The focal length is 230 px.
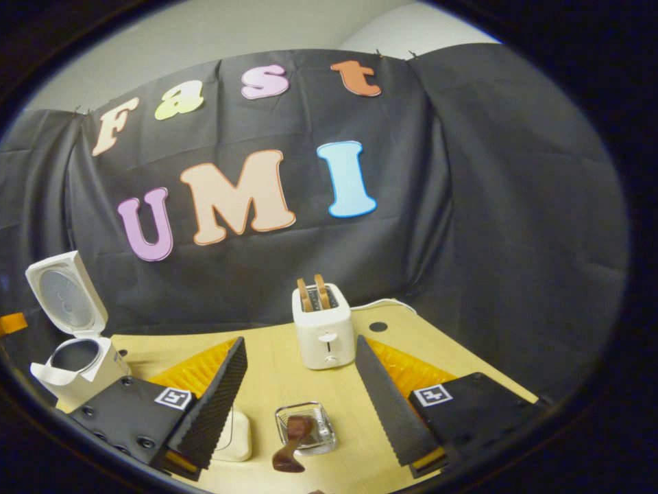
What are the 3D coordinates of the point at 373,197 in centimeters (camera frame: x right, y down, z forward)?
(16.4, -19.8, 76.1)

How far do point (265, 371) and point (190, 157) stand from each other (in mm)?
826

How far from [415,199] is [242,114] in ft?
2.48

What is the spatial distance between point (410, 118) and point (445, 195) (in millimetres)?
408

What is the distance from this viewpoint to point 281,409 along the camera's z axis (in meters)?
0.26

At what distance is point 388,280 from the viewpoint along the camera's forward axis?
0.79 meters

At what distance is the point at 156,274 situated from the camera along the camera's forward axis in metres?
0.64

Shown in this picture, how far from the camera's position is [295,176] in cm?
71.9

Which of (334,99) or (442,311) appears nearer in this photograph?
(334,99)

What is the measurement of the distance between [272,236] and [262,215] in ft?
0.29

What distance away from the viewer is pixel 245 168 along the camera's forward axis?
680 millimetres

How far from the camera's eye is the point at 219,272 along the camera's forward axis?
706 mm

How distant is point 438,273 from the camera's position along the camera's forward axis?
821 mm

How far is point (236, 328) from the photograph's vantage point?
2.427 ft

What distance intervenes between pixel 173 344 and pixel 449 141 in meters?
1.40

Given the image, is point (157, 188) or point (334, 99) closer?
point (157, 188)

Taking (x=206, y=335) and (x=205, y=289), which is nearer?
(x=206, y=335)

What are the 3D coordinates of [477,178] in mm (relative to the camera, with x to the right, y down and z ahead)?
(584, -300, 669)

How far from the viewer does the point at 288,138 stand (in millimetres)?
700

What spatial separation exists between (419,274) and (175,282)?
937 millimetres

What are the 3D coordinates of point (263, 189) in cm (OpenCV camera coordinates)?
(-21.8, -22.6, 70.1)
